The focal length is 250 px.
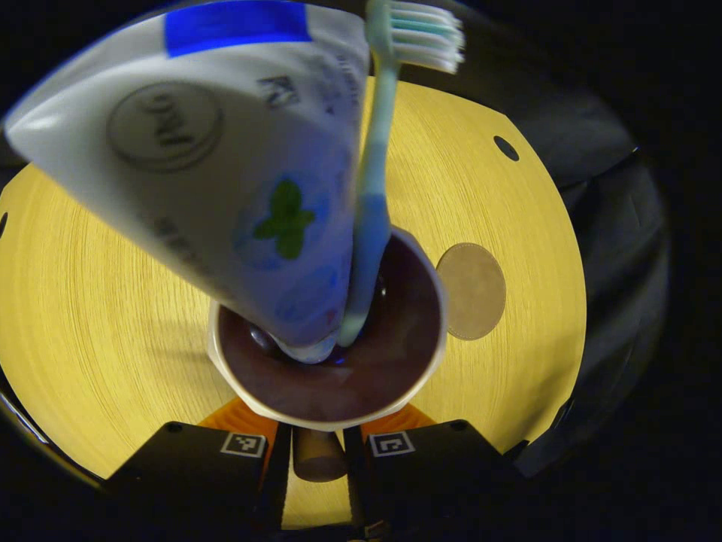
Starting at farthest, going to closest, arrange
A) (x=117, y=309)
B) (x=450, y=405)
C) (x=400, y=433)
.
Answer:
(x=450, y=405)
(x=117, y=309)
(x=400, y=433)

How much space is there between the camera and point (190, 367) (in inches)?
6.13

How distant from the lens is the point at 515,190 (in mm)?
307

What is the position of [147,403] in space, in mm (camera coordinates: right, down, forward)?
(-206, 154, 132)

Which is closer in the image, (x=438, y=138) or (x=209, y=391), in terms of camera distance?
(x=209, y=391)

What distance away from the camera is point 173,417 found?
0.451ft

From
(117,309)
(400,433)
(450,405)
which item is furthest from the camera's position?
(450,405)

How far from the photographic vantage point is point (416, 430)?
0.071m

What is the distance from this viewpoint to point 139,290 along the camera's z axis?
15.1cm

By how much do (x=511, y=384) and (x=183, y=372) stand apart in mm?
402

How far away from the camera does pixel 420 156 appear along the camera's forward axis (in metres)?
0.262

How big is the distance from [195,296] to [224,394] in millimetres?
102

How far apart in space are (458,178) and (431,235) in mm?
113

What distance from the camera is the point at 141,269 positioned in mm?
153

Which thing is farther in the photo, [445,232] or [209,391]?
[445,232]

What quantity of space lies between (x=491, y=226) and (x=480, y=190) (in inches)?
2.28

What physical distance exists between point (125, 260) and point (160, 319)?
8.1cm

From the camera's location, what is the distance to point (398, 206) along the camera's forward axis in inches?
9.42

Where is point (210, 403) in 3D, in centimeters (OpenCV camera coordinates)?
(-13.0, 13.8, 15.3)

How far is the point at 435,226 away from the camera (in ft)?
0.819

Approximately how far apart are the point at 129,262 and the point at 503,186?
1.582 feet

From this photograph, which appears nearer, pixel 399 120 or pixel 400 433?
pixel 400 433

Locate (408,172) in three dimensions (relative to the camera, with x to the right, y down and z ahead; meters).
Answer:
(0.057, -0.126, 0.251)
